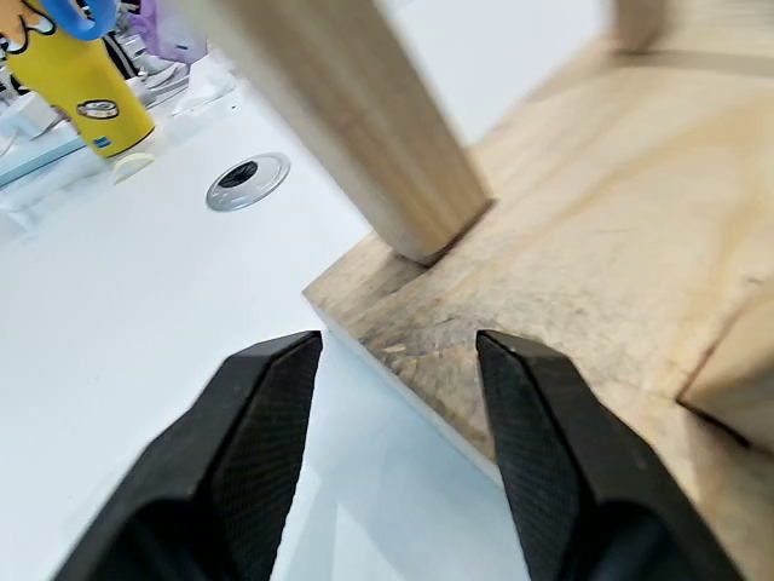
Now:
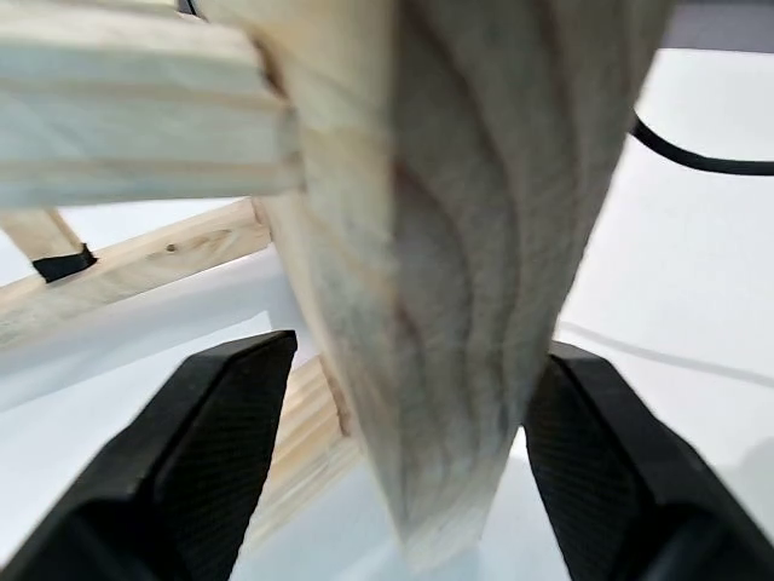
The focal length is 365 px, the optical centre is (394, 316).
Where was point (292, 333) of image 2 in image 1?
on the gripper
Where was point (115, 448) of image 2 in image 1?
on the gripper
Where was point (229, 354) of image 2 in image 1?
on the gripper
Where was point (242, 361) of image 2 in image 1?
on the gripper
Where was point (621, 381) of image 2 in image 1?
on the gripper
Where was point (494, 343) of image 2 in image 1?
moved
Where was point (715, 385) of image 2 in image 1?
out of view
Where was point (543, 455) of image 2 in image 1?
on the gripper
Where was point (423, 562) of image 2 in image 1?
out of view
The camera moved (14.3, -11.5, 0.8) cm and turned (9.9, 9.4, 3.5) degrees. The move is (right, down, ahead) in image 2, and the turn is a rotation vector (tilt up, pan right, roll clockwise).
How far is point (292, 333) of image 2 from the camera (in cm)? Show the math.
In image 1: it moves with the camera, so can't triangulate
Depth by eye ~ 9.7 cm
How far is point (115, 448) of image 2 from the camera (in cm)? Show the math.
In image 1: it moves with the camera, so can't triangulate
Depth by eye ~ 5.4 cm
